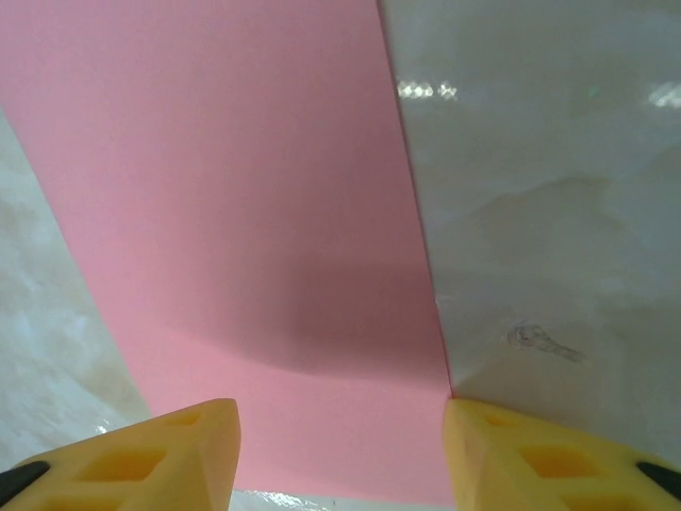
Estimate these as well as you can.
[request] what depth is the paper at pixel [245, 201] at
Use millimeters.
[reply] 88 millimeters.
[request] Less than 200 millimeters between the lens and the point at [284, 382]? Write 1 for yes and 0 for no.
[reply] 1
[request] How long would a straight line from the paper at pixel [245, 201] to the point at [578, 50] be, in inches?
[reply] 2.5 inches.
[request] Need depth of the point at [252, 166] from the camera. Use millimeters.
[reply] 84 millimeters.
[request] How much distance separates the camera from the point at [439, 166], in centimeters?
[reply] 7.1 centimeters.
